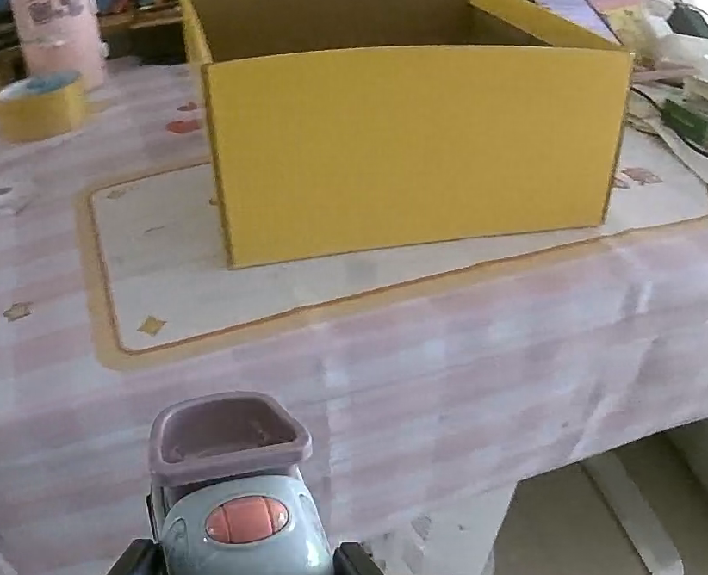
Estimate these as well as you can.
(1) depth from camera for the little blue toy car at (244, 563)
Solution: ~4 inches
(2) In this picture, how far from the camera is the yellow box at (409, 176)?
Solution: ~13 inches
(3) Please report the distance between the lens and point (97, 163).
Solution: ~18 inches
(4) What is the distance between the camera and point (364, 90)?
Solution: ~12 inches
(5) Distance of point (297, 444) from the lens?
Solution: ~5 inches
